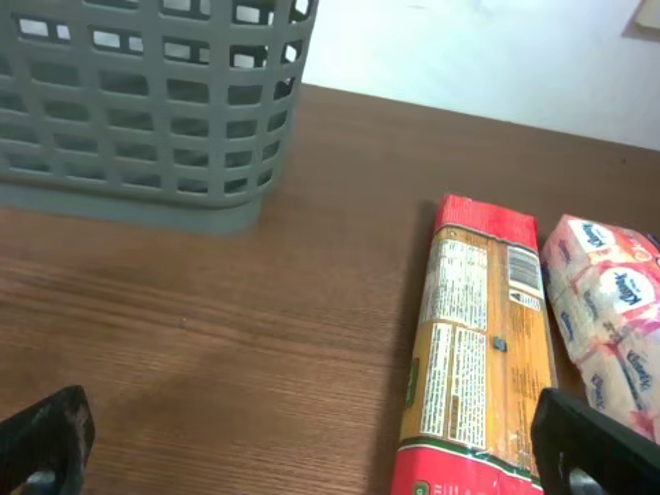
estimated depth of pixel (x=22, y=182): 11.7 inches
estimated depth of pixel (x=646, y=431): 9.5 inches
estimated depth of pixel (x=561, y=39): 21.0 inches
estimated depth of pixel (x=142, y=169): 11.0 inches
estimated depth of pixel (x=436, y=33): 21.2 inches
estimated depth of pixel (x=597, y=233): 12.9 inches
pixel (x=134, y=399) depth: 9.3 inches
